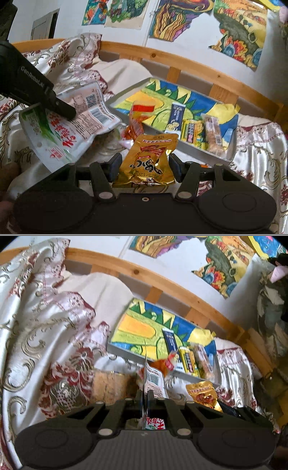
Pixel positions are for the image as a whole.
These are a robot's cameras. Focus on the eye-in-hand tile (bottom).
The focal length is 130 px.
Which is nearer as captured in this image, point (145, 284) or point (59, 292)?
point (59, 292)

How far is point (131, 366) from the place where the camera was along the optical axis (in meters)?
0.324

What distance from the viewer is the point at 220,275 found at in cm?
45.9

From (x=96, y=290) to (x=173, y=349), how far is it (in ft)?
1.013

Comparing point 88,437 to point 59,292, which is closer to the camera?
point 88,437

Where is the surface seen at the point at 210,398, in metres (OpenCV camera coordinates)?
(0.126, 0.072, 0.224)

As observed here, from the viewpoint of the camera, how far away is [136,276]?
1.442 ft

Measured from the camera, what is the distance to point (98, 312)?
0.361 meters

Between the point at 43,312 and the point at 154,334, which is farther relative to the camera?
the point at 154,334

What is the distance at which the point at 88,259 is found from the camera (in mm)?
378

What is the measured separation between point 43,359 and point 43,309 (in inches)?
6.07

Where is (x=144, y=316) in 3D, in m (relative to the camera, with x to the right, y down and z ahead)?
(0.000, -0.160, 0.459)

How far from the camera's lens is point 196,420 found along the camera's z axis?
0.235ft

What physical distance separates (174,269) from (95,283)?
336 millimetres

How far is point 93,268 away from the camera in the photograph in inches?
15.94

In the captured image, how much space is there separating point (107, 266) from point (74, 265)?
0.151 m

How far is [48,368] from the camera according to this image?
19.5cm
